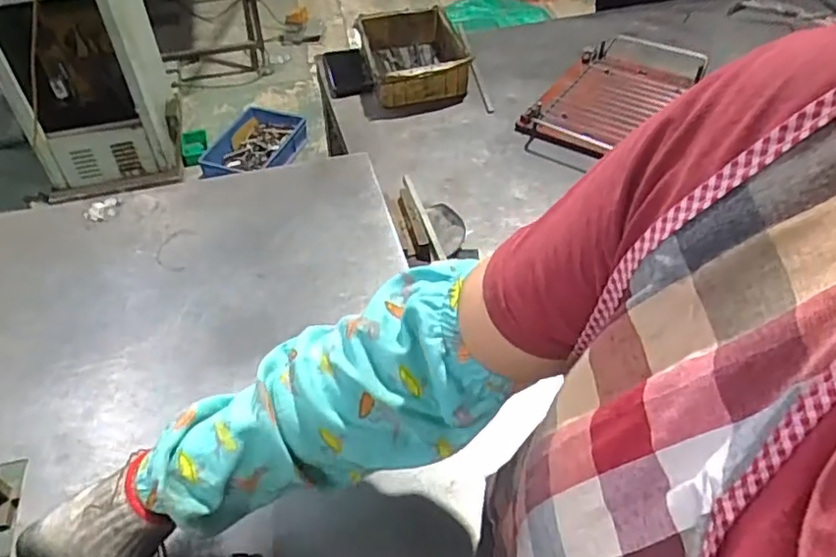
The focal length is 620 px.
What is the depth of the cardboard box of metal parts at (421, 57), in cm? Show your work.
Endpoints: (363, 57), (473, 58)
Actual span ≈ 21.6 cm
Span in pixels = √((473 - 363)² + (58 - 57)²) = 110 px
Depth = focal length × actual span / span in pixels = 620 × 21.6 / 110 = 121.7 cm
